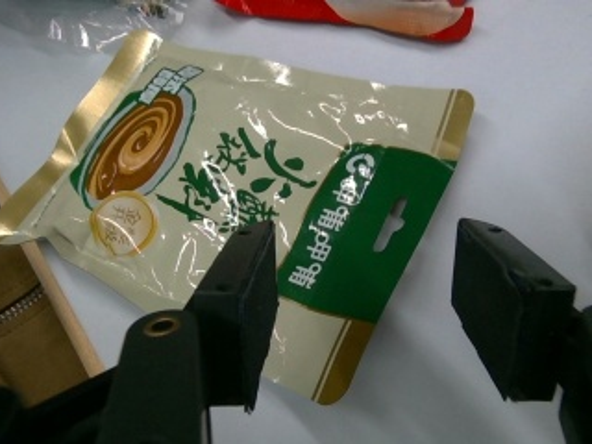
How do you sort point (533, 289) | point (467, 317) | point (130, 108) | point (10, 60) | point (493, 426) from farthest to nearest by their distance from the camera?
point (10, 60)
point (130, 108)
point (493, 426)
point (467, 317)
point (533, 289)

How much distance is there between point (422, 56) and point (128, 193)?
0.146 meters

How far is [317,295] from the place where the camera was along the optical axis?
5.50 inches

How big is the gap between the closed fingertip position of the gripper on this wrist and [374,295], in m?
0.026

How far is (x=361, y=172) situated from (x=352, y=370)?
0.250 ft

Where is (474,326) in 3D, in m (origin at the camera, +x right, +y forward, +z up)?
(0.040, 0.086, -0.023)

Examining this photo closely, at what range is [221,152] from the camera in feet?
0.580

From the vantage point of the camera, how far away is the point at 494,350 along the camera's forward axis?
0.251ft

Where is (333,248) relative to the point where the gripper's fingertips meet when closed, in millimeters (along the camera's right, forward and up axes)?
(-5, 36, -3)

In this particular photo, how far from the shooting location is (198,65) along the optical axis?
0.210 metres

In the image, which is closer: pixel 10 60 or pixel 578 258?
pixel 578 258

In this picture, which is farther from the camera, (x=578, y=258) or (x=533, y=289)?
(x=578, y=258)

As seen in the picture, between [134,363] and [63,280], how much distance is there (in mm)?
150

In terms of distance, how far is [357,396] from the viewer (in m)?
0.132

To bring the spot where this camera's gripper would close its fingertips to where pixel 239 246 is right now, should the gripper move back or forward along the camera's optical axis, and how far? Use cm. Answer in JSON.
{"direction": "back", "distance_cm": 2.1}

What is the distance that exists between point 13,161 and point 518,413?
0.858 feet

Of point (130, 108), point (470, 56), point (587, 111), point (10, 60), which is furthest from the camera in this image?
point (10, 60)

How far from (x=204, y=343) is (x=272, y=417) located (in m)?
0.079

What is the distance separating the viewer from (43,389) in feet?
0.630

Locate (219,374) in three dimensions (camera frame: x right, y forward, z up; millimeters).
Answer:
(-13, 72, -27)

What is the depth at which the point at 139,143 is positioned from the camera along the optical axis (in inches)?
7.37

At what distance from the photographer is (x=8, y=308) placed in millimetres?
223

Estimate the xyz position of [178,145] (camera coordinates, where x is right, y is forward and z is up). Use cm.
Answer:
(-5.1, 18.2, 3.4)

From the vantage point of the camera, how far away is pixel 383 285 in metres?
0.129

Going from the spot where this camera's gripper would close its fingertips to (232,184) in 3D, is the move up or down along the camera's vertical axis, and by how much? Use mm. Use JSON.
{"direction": "up", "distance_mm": 22}

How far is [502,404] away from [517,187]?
0.255ft

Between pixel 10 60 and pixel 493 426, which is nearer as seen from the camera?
pixel 493 426
